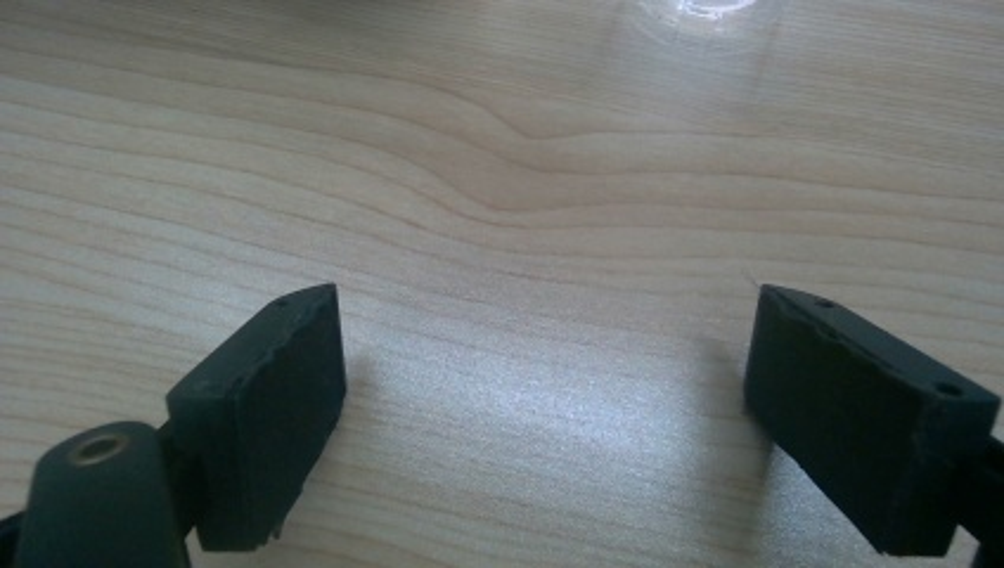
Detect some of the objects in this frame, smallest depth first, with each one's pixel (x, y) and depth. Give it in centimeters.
- dark object: [240, 441], 6.7 cm
- dark object: [905, 446], 6.8 cm

